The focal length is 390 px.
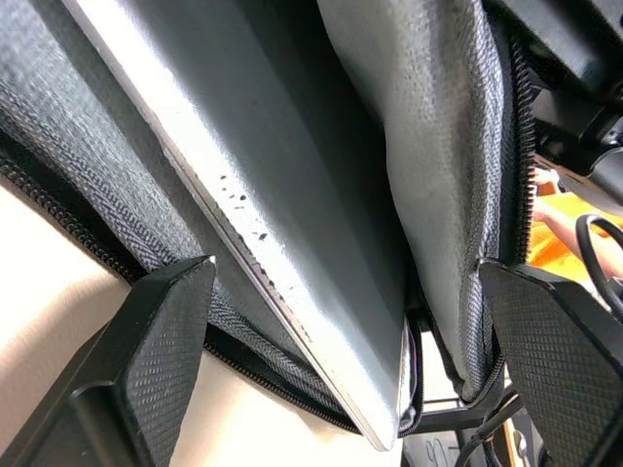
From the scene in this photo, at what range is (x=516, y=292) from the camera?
8.6 cm

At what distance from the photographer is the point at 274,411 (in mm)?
142

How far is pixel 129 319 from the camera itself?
2.70 inches

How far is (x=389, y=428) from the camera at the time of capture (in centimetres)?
15.8

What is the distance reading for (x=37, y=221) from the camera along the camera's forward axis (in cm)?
7.9

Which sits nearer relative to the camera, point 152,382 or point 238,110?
point 152,382

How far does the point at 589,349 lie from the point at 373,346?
0.311ft

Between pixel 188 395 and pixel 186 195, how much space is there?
0.046 m

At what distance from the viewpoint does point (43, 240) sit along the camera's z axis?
80 millimetres

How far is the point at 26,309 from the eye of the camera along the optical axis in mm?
77

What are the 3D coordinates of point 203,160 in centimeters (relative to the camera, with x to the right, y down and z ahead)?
(-2.4, -1.6, 8.4)

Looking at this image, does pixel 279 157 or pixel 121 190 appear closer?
pixel 121 190

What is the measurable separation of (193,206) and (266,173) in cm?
2.3

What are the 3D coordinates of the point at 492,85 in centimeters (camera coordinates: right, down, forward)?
(3.7, -3.0, 7.7)

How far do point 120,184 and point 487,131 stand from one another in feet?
0.261

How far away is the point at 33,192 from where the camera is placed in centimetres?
7.7

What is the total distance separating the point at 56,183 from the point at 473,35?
0.291 feet

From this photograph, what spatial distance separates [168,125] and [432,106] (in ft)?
0.189

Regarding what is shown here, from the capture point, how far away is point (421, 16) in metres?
0.076

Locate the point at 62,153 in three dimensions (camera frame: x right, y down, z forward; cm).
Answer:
(-4.8, -1.5, 7.4)

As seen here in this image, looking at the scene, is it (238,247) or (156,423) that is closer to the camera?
(156,423)
